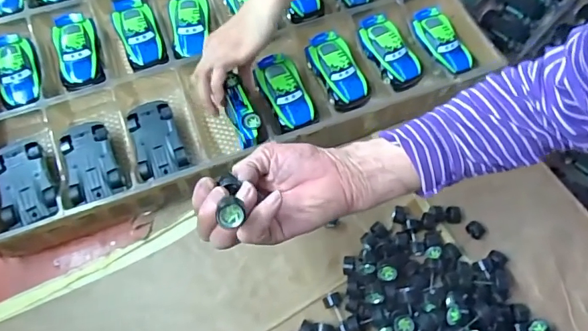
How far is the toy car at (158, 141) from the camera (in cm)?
54.0
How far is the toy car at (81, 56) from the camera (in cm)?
59.4
